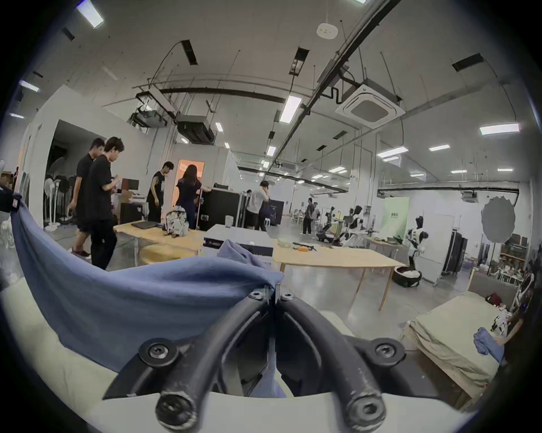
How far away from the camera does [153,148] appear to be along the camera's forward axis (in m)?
4.655

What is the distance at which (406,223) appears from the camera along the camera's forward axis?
133.39 inches

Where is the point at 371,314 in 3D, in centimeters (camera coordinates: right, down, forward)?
(139.2, 135.3, 165.1)

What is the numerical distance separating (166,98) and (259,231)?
4177 millimetres

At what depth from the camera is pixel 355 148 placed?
20.090ft

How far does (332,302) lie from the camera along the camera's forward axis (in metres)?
2.026

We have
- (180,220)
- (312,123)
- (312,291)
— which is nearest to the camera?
(180,220)

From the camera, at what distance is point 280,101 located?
10.242ft

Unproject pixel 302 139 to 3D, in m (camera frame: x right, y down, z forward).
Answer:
(1.716, -4.194, 7.963)

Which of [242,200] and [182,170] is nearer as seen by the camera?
[242,200]

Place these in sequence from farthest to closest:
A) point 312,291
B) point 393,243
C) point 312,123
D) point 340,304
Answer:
point 312,123, point 393,243, point 312,291, point 340,304

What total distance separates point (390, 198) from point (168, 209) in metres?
8.039

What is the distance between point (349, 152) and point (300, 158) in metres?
2.674

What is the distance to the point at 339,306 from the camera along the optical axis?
1917 mm

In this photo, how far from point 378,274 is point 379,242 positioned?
1.096 metres

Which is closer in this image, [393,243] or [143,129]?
[393,243]

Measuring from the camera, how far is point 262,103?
17.891 feet

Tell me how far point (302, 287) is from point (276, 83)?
4.825 meters

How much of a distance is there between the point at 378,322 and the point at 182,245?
7.986 feet

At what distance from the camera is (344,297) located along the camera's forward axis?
217.7 centimetres

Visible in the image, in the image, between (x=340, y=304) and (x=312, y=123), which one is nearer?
(x=340, y=304)

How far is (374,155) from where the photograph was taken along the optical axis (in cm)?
574.4

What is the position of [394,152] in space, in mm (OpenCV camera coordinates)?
(3723, -1920, 3643)
